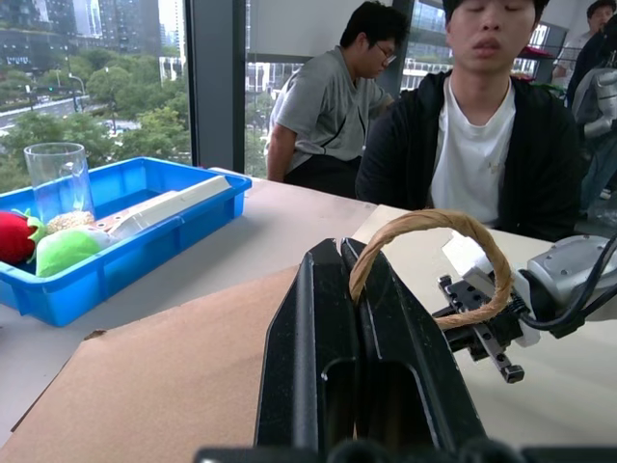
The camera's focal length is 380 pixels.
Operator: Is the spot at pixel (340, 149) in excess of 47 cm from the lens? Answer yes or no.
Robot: Yes
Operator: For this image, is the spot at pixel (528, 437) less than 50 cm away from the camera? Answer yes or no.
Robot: Yes
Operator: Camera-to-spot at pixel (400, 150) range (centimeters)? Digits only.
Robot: 83.2
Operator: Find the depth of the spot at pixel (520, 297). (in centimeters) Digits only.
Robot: 25.9
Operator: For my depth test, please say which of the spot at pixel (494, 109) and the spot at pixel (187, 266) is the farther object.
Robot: spot at pixel (494, 109)
